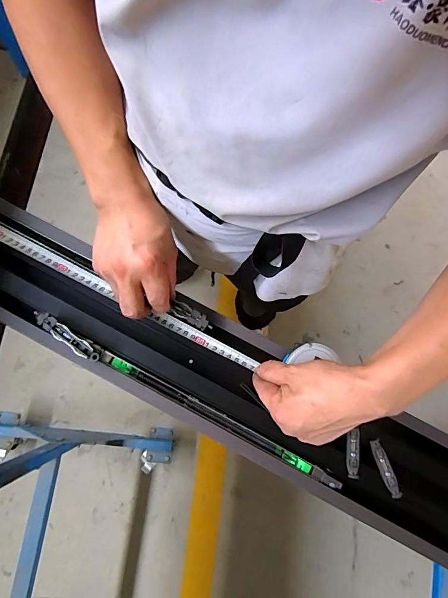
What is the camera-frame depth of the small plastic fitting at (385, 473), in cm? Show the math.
Opposite edges: (373, 440), (398, 499)
True span across the line of sight ≈ 7.6 cm
Apparent span = √((398 - 373)² + (499 - 440)²) = 64 px
Focal length ≈ 340 px
Distance = focal length · true span / apparent span = 340 · 7.6 / 64 = 40.4 cm
